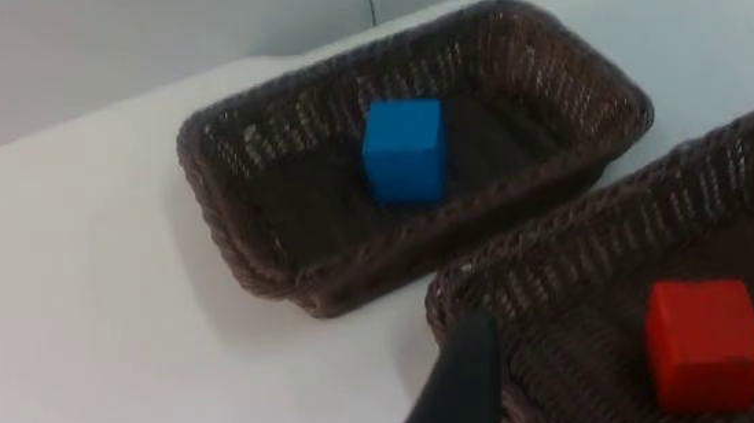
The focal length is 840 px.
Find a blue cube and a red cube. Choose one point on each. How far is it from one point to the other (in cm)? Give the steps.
Blue cube: at (405, 149), depth ≈ 54.9 cm
Red cube: at (705, 345), depth ≈ 42.9 cm
Offset in the image plane ≈ 18.4 cm
Depth offset = 54.9 - 42.9 = 12.0 cm
Distance = √(offset in the image plane² + depth offset²) = √(18.4² + 12.0²) = 22.0 cm
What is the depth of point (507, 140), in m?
0.627
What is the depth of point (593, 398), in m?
0.468
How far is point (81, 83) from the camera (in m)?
0.705
